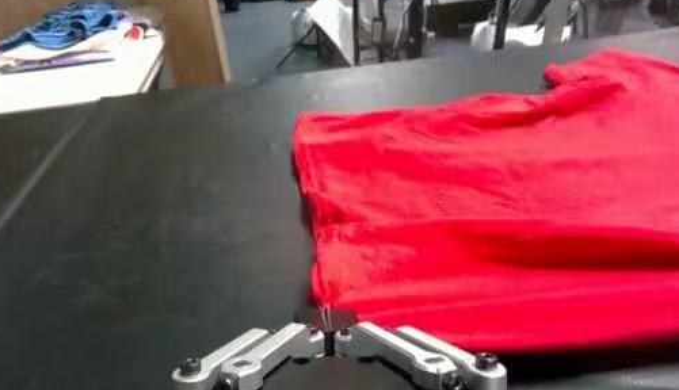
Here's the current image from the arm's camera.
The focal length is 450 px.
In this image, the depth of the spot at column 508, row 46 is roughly 106.9 inches.
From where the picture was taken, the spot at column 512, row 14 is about 115.1 inches away.
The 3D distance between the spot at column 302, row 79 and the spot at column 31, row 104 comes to 16.0 inches.
